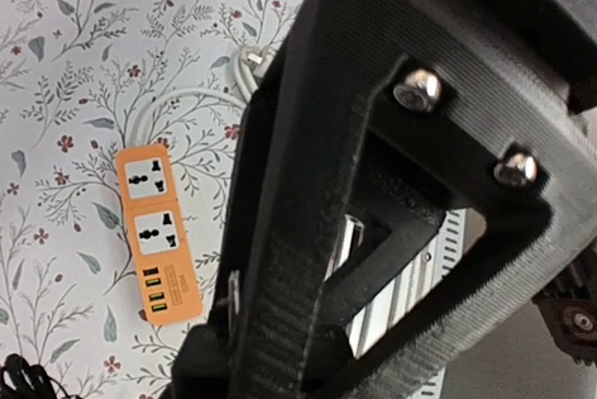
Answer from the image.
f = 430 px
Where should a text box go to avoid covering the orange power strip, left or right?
Right.
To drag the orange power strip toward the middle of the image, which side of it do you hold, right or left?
Right.
